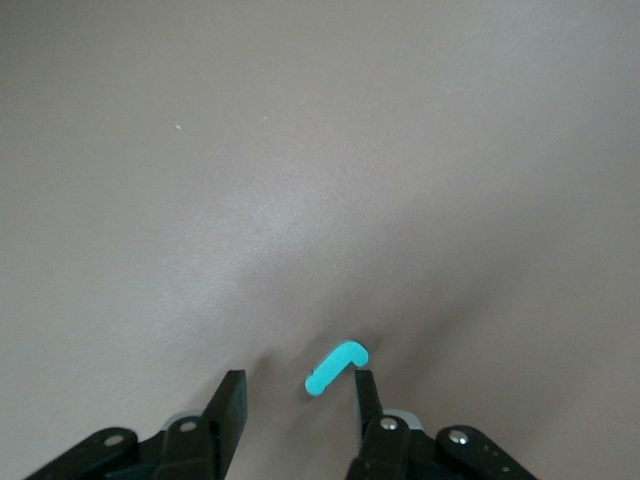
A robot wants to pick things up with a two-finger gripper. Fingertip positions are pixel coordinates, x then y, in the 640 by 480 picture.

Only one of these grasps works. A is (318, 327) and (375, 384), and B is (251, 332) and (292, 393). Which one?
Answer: A

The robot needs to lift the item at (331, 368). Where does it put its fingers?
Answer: [[315, 332], [352, 395]]

